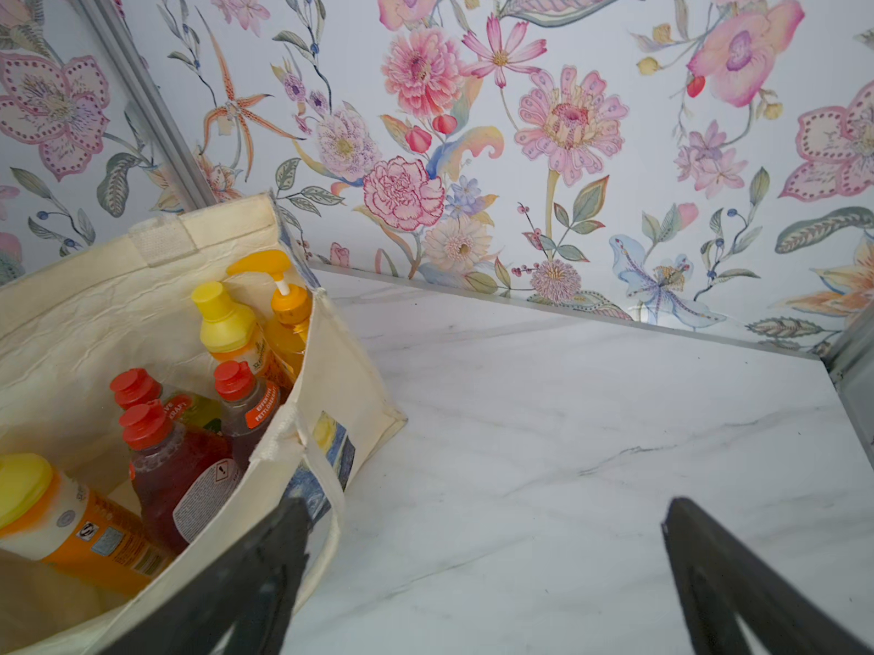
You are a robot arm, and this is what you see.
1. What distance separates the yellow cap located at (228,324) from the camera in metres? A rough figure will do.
0.36 meters
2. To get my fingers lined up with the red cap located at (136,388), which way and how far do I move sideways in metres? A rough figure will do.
left: 0.31 meters
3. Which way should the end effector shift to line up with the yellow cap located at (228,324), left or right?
left
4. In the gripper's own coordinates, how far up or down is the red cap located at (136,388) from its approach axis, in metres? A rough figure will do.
down: 0.11 meters
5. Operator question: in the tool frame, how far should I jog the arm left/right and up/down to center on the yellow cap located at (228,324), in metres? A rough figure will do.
left: 0.25 meters; down: 0.08 meters
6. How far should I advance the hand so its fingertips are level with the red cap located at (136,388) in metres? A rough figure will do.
0.20 meters
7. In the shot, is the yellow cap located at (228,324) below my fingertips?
no
